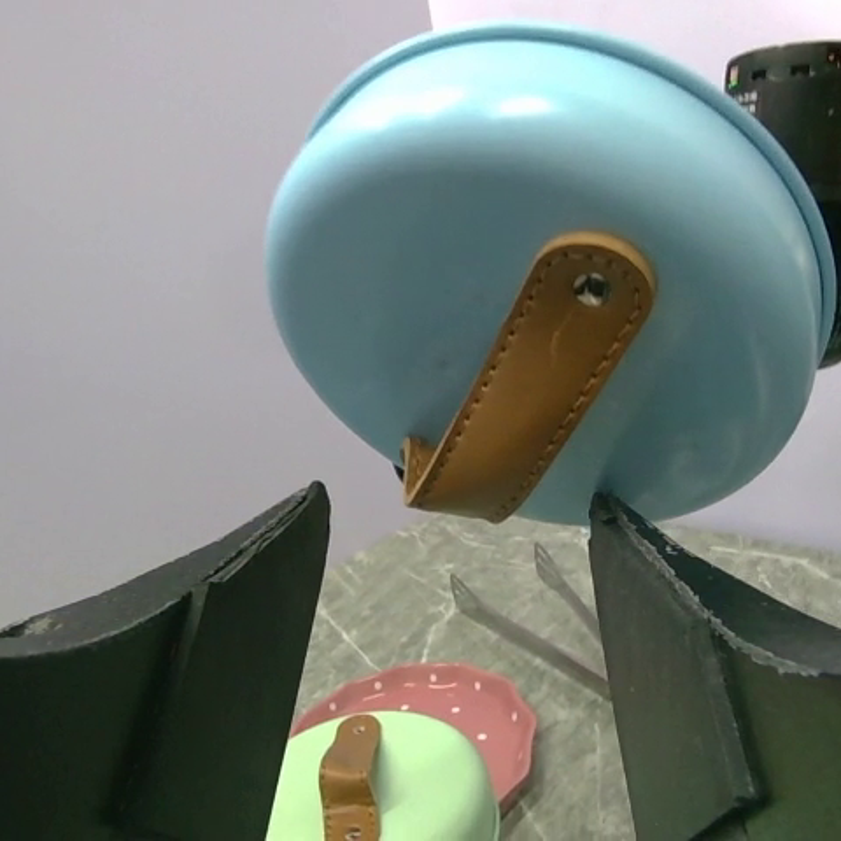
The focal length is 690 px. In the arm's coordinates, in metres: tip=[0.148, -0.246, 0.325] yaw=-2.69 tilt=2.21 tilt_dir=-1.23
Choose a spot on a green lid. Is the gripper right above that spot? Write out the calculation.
Green lid: at (386, 798)
Going straight down, the gripper lands at: (457, 506)
Offset right in the picture ≈ -0.054 m
Offset up in the picture ≈ 0.081 m, ignoring height (the point only appears below the landing spot because of the viewpoint)
Picture right, in the arm's axes = (cos(yaw), sin(yaw)) = (cos(-2.69), sin(-2.69)) = (-0.900, -0.436)
Picture up, in the arm's axes = (-sin(yaw), cos(yaw)) = (0.436, -0.900)
Move = offset right × picture right + offset up × picture up = -0.054 × (-0.900, -0.436) + 0.081 × (0.436, -0.900) = (0.084, -0.049) m
Goal = tip + move = (0.148, -0.246) + (0.084, -0.049) = (0.232, -0.295) m
Distance to move = √(0.084² + (-0.049)²) = 0.097 m
Lined up (within 0.02 m)? 0.097 ≥ 0.02, so no
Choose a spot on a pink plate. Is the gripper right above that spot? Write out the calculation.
Pink plate: at (487, 710)
Going straight down, the gripper lands at: (457, 506)
Offset right in the picture ≈ -0.038 m, ignoring height (the point only appears right of the landing spot because of the viewpoint)
Offset up in the picture ≈ 0.333 m, ignoring height (the point only appears below the landing spot because of the viewpoint)
Picture right, in the arm's axes = (cos(yaw), sin(yaw)) = (cos(-2.69), sin(-2.69)) = (-0.900, -0.436)
Picture up, in the arm's axes = (-sin(yaw), cos(yaw)) = (0.436, -0.900)
Move = offset right × picture right + offset up × picture up = -0.038 × (-0.900, -0.436) + 0.333 × (0.436, -0.900) = (0.179, -0.283) m
Goal = tip + move = (0.148, -0.246) + (0.179, -0.283) = (0.327, -0.529) m
Distance to move = √(0.179² + (-0.283)²) = 0.335 m
Lined up (within 0.02 m)? 0.335 ≥ 0.02, so no
